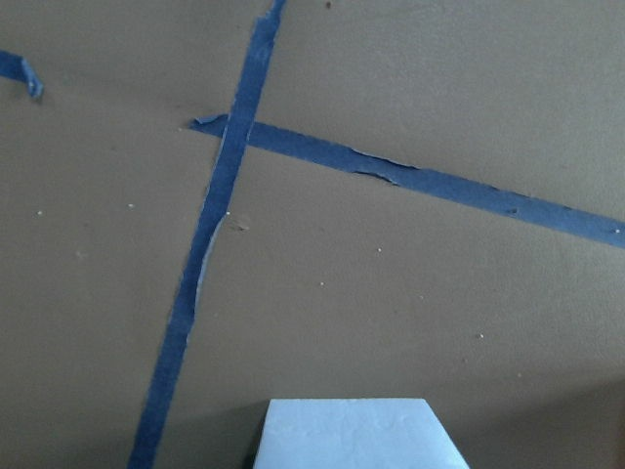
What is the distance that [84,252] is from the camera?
174 mm

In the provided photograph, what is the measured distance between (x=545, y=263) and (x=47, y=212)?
0.637ft

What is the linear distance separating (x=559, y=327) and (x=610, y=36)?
0.384 ft

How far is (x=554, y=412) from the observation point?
0.567 feet

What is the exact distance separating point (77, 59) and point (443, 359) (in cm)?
18.4

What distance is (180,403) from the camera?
172 millimetres

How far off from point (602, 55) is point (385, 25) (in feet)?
0.285

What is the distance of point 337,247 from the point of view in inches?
6.87

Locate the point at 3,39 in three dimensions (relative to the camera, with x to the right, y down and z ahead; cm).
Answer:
(-12.2, -7.6, 17.7)

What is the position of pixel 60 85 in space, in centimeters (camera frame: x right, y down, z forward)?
(-9.9, -5.8, 17.6)

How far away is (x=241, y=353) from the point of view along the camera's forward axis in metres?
0.173

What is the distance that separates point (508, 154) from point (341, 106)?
6.8cm

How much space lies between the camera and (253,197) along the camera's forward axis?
175 mm

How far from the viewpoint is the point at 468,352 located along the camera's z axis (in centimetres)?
17.4

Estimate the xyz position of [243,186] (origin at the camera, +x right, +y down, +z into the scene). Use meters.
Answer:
(-0.027, -0.018, 0.175)

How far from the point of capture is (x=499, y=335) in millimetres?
174

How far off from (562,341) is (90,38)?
0.219 m

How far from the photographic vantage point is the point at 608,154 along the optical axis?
0.177 metres
